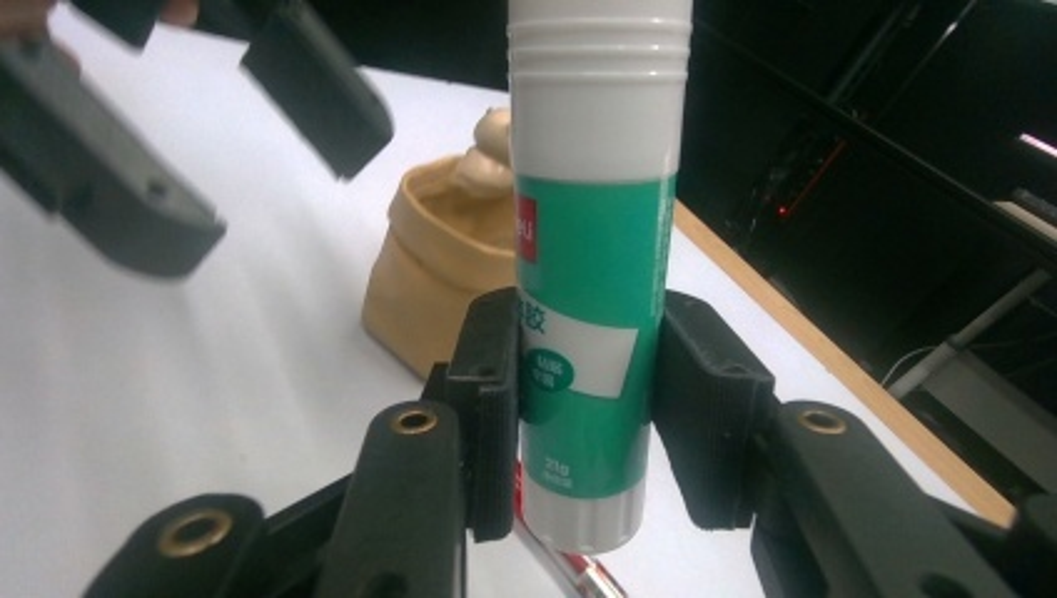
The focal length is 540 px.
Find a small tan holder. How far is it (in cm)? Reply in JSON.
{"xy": [444, 257], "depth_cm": 19.4}
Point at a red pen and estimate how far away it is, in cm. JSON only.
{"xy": [577, 574], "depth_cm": 18.8}
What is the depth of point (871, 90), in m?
1.80
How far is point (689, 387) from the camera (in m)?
0.08
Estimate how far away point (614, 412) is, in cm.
8.9
